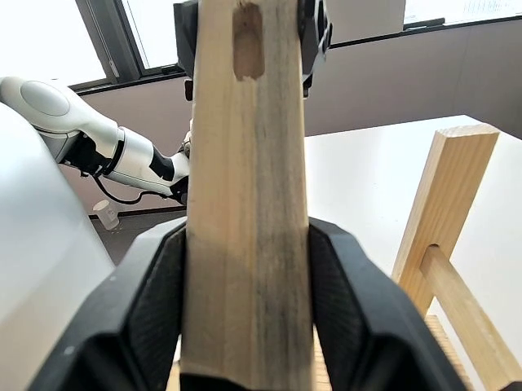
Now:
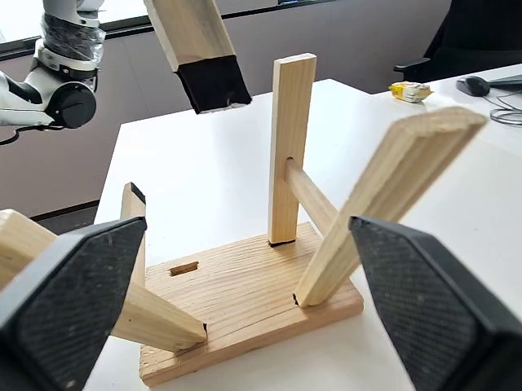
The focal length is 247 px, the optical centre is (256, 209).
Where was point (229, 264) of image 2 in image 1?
hidden
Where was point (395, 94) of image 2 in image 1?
out of view
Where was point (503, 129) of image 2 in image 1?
out of view
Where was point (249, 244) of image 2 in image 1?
hidden
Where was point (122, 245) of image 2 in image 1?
on the gripper
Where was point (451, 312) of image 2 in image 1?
on the gripper
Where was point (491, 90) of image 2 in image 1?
out of view
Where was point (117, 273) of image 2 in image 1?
on the gripper
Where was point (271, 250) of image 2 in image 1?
hidden
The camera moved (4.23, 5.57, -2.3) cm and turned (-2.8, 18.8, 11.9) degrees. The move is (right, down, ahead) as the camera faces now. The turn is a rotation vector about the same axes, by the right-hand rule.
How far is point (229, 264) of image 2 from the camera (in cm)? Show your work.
Match in image 1: hidden, so can't triangulate
Depth by eye: about 30.1 cm
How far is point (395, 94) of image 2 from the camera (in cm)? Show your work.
Match in image 1: out of view, so can't triangulate
Depth by eye: about 70.4 cm
